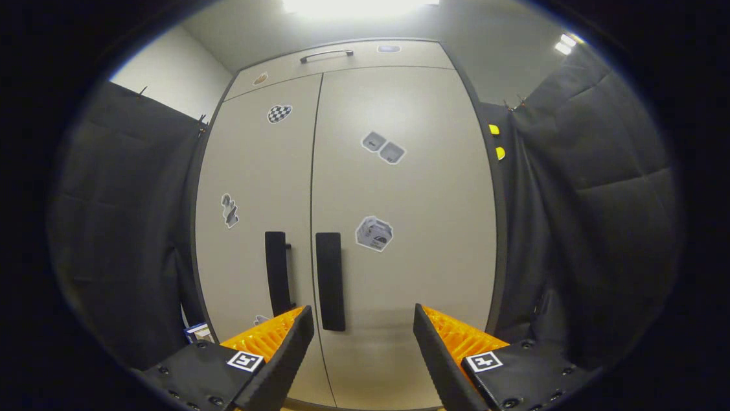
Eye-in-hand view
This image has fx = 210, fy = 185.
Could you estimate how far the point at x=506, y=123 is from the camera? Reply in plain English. 86.6 cm from the camera.
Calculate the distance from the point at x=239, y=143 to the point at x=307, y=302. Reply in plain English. Roughly 31.2 cm.
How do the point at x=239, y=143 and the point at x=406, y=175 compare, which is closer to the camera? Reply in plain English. I'd say the point at x=406, y=175.
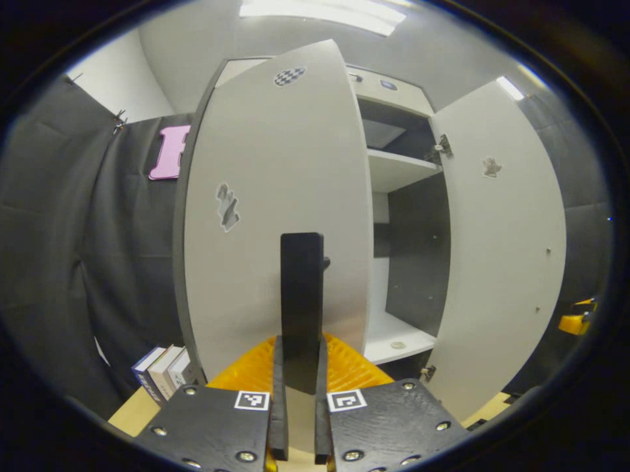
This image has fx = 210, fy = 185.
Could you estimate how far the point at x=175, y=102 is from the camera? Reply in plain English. 146.9 cm from the camera.
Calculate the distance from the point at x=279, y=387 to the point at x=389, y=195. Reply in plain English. Roughly 63.5 cm.
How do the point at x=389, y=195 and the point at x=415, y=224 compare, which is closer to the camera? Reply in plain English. I'd say the point at x=415, y=224.
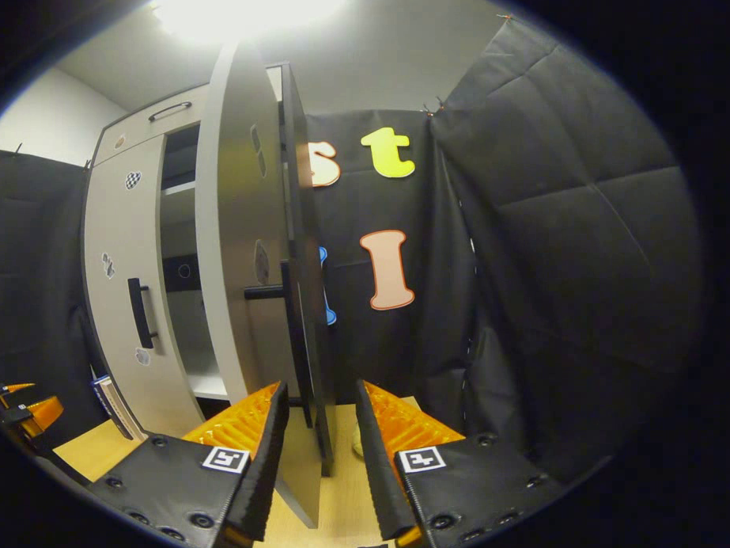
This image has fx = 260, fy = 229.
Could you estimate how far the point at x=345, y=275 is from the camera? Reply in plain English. 94.0 cm from the camera.
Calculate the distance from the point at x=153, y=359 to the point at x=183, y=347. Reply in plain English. Roughly 31.8 cm.
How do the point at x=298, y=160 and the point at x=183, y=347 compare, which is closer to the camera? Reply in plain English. I'd say the point at x=298, y=160.
